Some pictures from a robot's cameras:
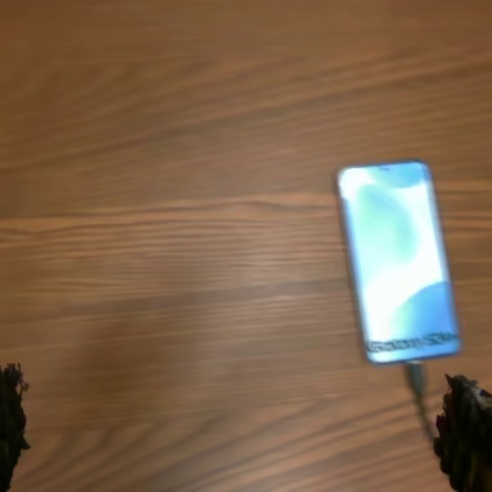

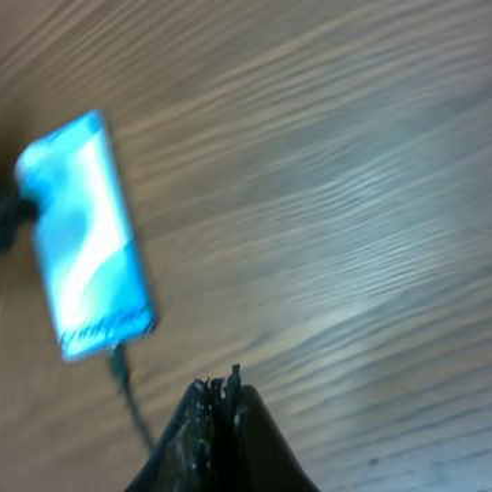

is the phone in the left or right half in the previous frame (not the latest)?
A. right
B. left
A. right
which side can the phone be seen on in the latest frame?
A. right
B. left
B. left
